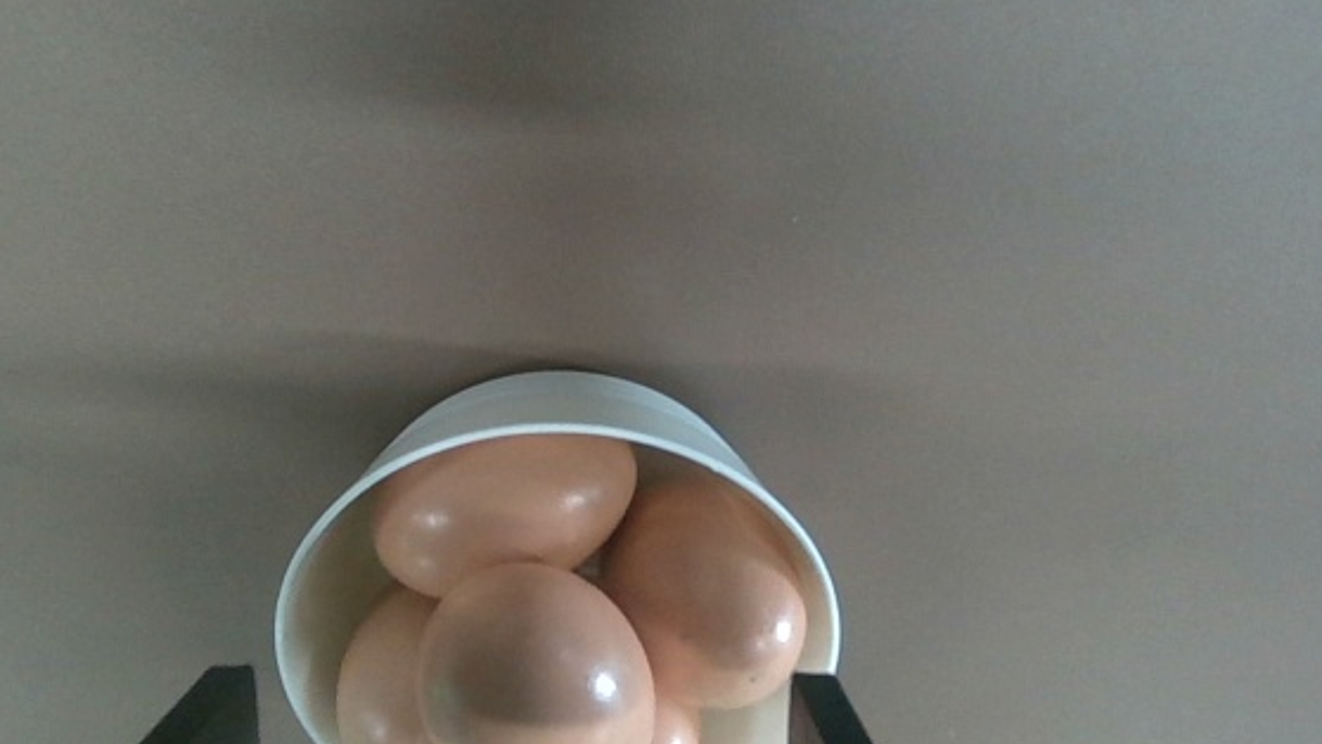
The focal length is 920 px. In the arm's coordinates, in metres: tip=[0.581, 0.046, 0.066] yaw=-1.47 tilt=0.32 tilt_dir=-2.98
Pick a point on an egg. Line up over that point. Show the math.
Egg: pixel (536, 695)
Where the gripper would land: (533, 681)
Offset right in the image ≈ 0.001 m
Offset up in the image ≈ -0.002 m
Image right, in the arm's axes = (cos(yaw), sin(yaw)) = (cos(-1.47), sin(-1.47)) = (0.101, -0.995)
Image up, in the arm's axes = (-sin(yaw), cos(yaw)) = (0.995, 0.101)
Move = offset right × image right + offset up × image up = 0.001 × (0.101, -0.995) + (-0.002) × (0.995, 0.101) = (-0.002, -0.001) m
New position = tip + move = (0.581, 0.046) + (-0.002, -0.001) = (0.579, 0.045) m
Distance to move = √((-0.002)² + (-0.001)²) = 0.002 m
Already lined up (within 0.02 m)? 0.002 < 0.02, so yes
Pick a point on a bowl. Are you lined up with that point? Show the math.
Bowl: pixel (332, 584)
Where the gripper would land: (533, 681)
Offset right in the image ≈ -0.046 m
Offset up in the image ≈ -0.006 m, after correcting for the viewing angle (in raw pixels, the point is above the landing spot)
Image right, in the arm's axes = (cos(yaw), sin(yaw)) = (cos(-1.47), sin(-1.47)) = (0.101, -0.995)
Image up, in the arm's axes = (-sin(yaw), cos(yaw)) = (0.995, 0.101)
Move = offset right × image right + offset up × image up = -0.046 × (0.101, -0.995) + (-0.006) × (0.995, 0.101) = (-0.011, 0.045) m
New position = tip + move = (0.581, 0.046) + (-0.011, 0.045) = (0.570, 0.091) m
Distance to move = √((-0.011)² + 0.045²) = 0.046 m
Lined up (within 0.02 m)? 0.046 ≥ 0.02, so no
